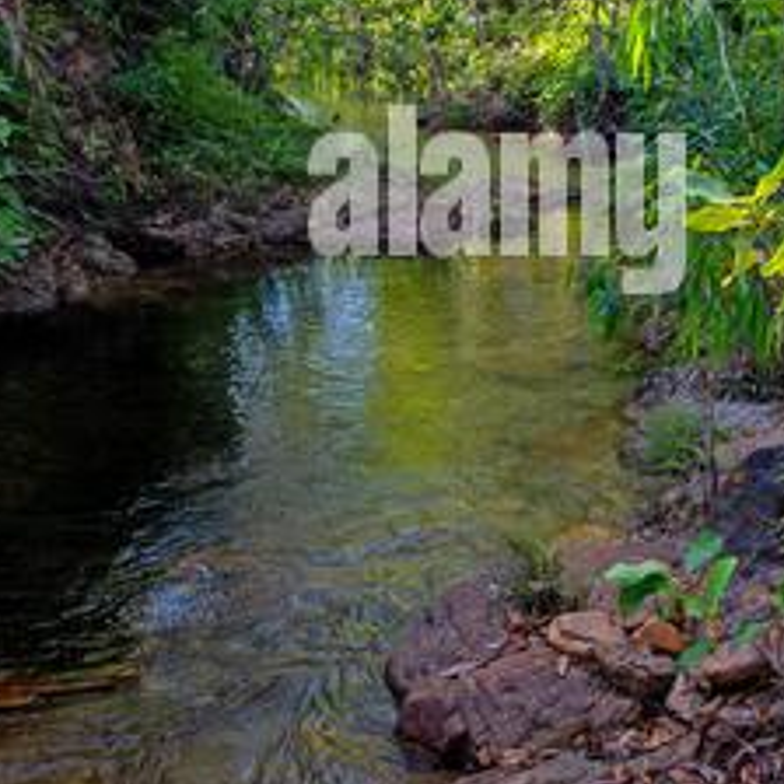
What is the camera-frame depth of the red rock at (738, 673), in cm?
311.7
